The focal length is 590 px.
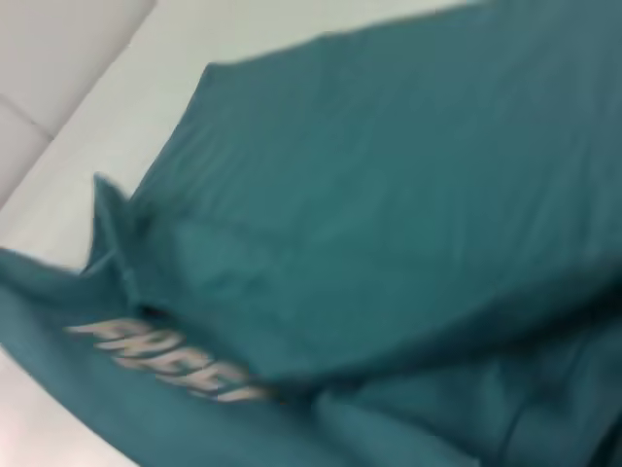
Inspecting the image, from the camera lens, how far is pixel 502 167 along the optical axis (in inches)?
13.45

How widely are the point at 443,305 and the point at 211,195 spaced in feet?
0.903

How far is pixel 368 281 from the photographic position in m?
0.356

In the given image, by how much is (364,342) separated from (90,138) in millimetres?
632

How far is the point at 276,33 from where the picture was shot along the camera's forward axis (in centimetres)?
63.5

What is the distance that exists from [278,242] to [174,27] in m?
0.572

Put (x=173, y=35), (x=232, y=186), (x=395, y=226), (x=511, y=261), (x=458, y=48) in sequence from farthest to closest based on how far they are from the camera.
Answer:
(x=173, y=35) → (x=232, y=186) → (x=458, y=48) → (x=395, y=226) → (x=511, y=261)

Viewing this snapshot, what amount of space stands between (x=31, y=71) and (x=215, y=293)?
673mm

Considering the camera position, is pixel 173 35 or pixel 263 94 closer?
pixel 263 94

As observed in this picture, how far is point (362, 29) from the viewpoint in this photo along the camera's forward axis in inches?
20.62

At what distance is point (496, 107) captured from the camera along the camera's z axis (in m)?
0.370

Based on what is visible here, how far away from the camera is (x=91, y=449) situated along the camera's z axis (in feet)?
1.436

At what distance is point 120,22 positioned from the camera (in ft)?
3.299

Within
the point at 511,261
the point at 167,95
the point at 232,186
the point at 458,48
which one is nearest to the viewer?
the point at 511,261

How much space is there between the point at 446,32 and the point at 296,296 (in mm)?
229

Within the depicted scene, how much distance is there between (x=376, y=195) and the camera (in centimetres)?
39.3

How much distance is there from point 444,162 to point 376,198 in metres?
0.050

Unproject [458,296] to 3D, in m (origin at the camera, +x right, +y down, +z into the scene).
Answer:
(0.075, 0.032, 0.312)

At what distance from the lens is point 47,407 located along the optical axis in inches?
19.88

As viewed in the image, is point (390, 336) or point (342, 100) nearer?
point (390, 336)

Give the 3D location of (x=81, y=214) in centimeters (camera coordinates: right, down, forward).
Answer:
(-27.5, -2.5, 69.5)

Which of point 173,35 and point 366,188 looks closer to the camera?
point 366,188

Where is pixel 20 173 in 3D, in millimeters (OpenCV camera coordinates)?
(-461, -97, 928)
